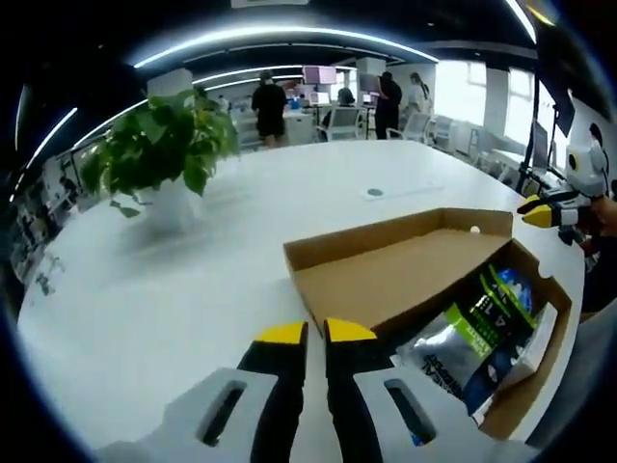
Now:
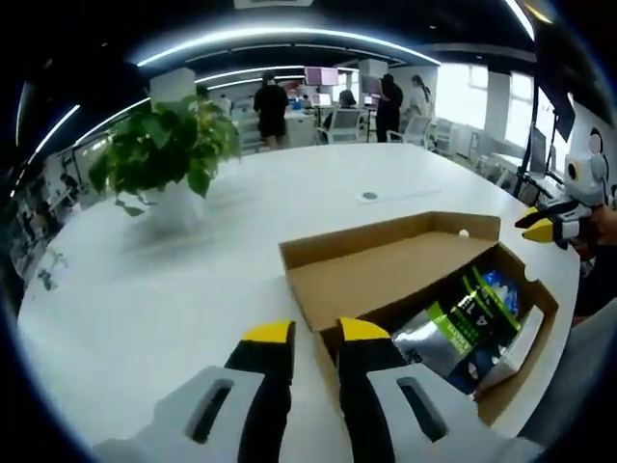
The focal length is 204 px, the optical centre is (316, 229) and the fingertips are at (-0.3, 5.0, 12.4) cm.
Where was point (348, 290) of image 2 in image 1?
[362, 293]
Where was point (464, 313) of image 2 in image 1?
[482, 314]
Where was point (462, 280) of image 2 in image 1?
[479, 279]
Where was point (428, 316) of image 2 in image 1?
[446, 319]
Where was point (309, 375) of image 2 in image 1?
[320, 377]
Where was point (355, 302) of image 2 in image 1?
[369, 305]
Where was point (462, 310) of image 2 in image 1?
[480, 310]
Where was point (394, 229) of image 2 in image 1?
[404, 226]
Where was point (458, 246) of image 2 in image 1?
[470, 243]
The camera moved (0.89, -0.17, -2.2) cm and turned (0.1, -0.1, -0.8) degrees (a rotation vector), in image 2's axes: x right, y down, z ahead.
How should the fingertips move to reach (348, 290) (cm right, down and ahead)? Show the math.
Match in image 1: (362, 293)
Lens distortion: too large to triangulate
Depth by eye ≈ 19.8 cm
Right of the camera ≈ 3.3 cm
Down from the camera ≈ 6.2 cm
From the fingertips = (right, down, depth) − fingertips = (3.3, 6.2, 19.8) − (-0.3, 5.0, 12.4) = (3.6, 1.2, 7.4) cm
Between the fingers? no
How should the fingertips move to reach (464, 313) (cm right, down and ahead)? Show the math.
Match in image 1: (482, 314)
Lens distortion: too large to triangulate
Depth by eye ≈ 17.0 cm
Right of the camera ≈ 16.7 cm
Down from the camera ≈ 9.5 cm
From the fingertips = (right, down, depth) − fingertips = (16.7, 9.5, 17.0) − (-0.3, 5.0, 12.4) = (17.0, 4.5, 4.6) cm
Between the fingers? no
